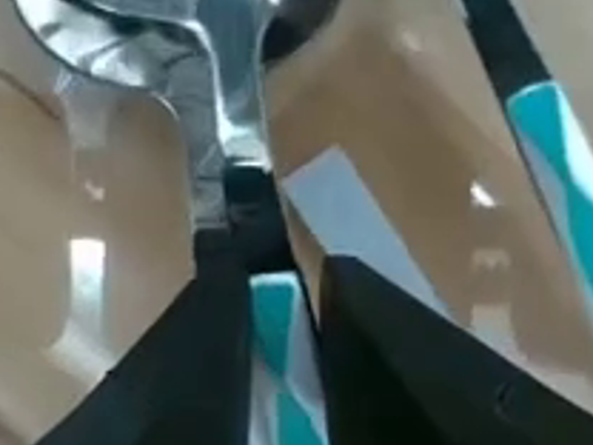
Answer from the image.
The teal spoon at 235,41 lies at roughly 10.3 centimeters from the camera.
The photo places the spot at 374,315 at a depth of 9.0 centimeters.
The depth of the spot at 289,235 is 11.9 centimeters.
